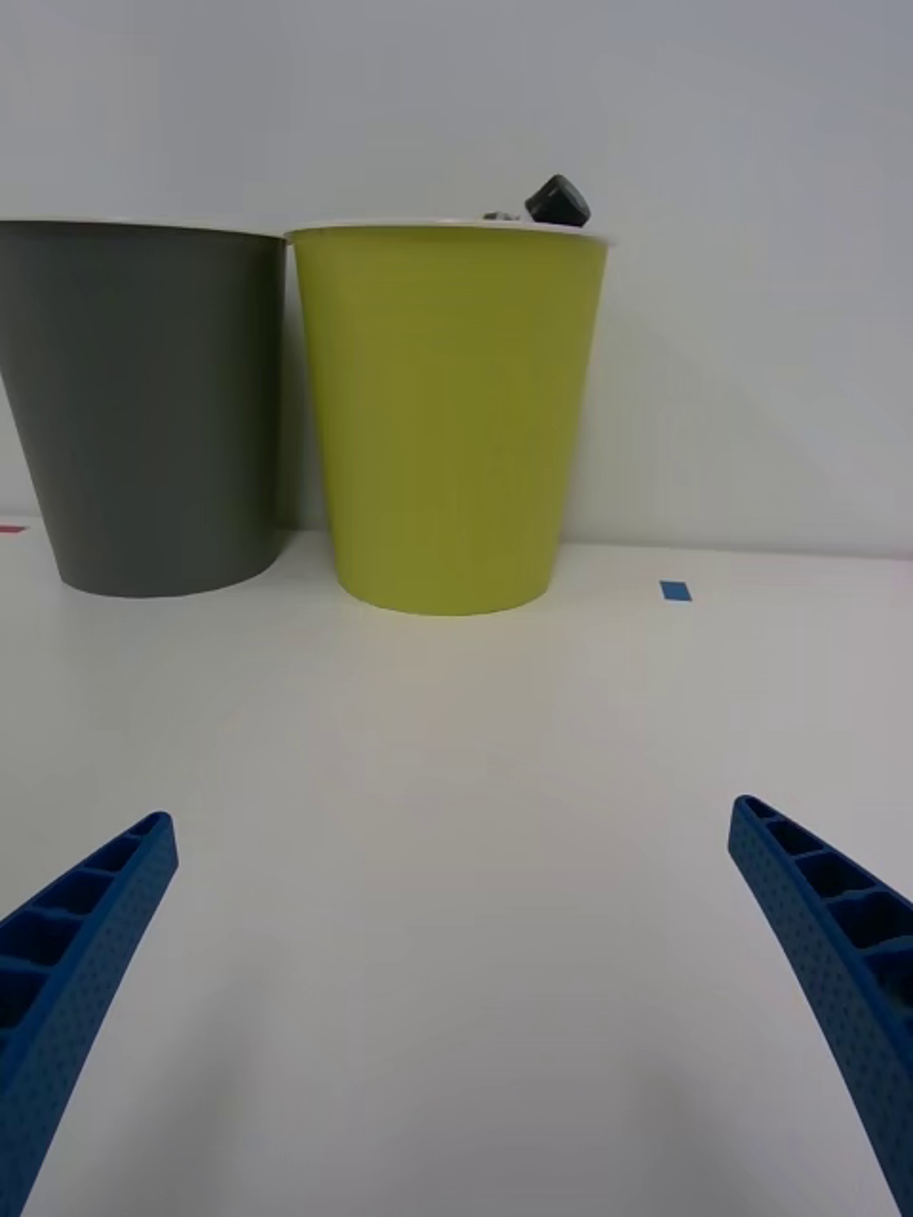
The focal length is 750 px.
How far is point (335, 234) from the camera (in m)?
0.400
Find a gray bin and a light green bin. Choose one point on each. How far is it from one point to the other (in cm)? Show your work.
Gray bin: at (141, 411), depth ≈ 44.8 cm
Light green bin: at (449, 419), depth ≈ 43.3 cm
Gap across the image ≈ 18.6 cm
Depth gap = 44.8 - 43.3 = 1.5 cm
Distance = √(gap across the image² + depth gap²) = √(18.6² + 1.5²) = 18.7 cm
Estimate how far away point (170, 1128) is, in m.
0.186
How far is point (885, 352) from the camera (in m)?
0.557
